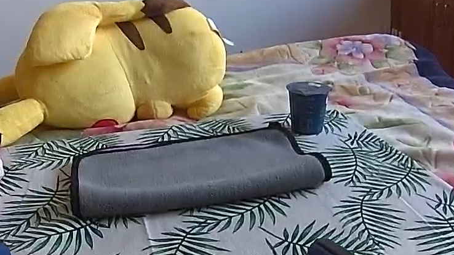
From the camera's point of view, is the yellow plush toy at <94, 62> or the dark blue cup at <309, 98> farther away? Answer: The yellow plush toy.
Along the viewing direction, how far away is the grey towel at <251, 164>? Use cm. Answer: 54.7 cm.
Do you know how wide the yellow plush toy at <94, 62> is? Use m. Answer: 0.215 m.
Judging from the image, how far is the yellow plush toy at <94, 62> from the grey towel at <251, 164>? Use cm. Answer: 35.3 cm.
